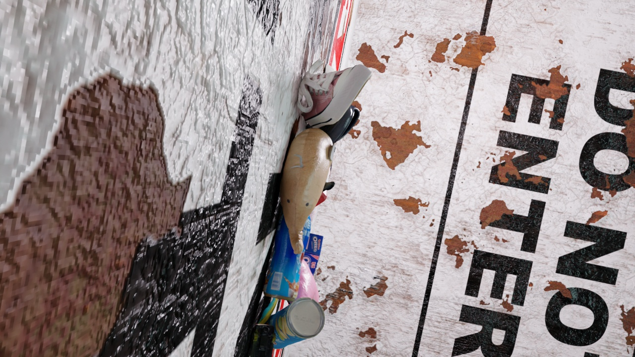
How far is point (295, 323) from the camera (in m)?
0.831
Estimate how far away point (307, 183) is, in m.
0.750
